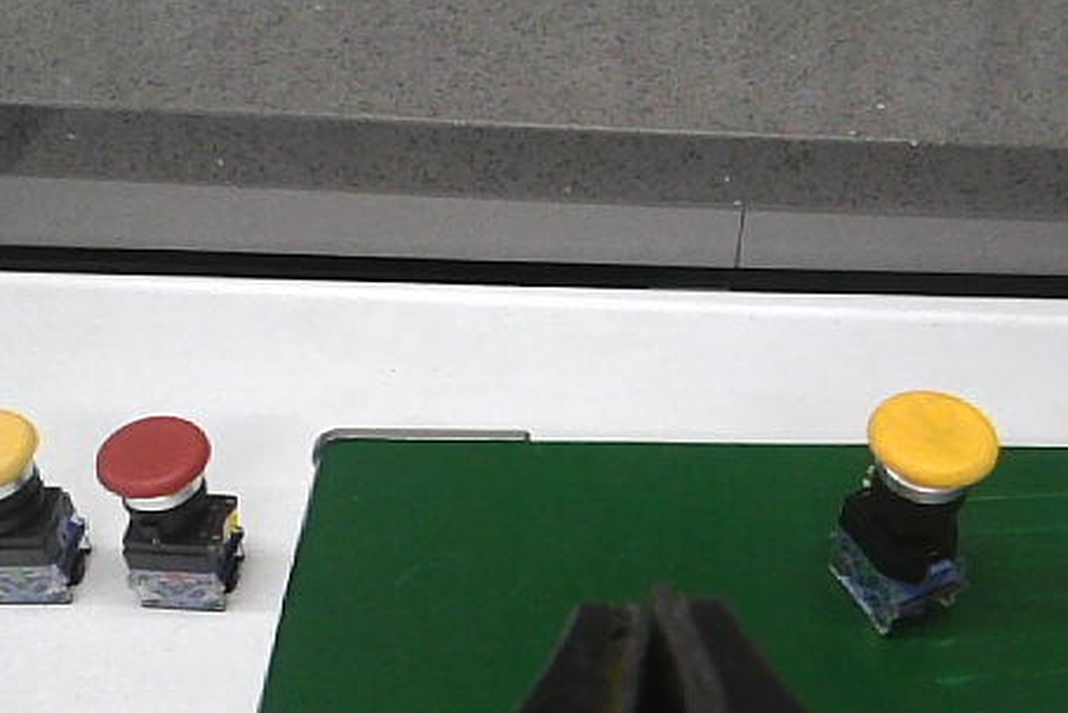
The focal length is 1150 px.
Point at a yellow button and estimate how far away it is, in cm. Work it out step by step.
Location: (930, 438)
Edges: (871, 440), (998, 440)
Size in pixels = 998 - 871 = 127 px
Actual size ≈ 3.7 cm
Depth = focal length × actual size / size in pixels = 1150 × 3.7 / 127 = 33.5 cm
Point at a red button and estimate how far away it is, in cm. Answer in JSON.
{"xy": [151, 457], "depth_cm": 41.3}
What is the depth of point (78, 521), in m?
0.461
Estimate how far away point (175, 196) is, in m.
0.576
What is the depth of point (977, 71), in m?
0.606
